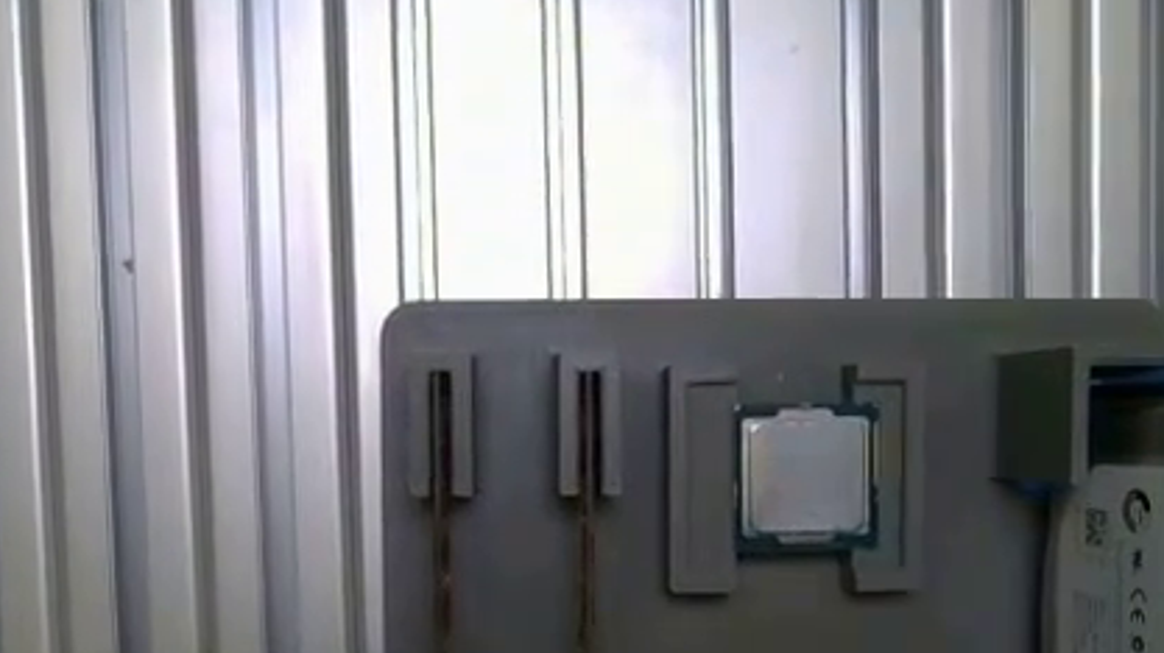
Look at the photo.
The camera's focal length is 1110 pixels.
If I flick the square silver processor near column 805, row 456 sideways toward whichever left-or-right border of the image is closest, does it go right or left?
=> right
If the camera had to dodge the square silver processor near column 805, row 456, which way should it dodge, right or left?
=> left
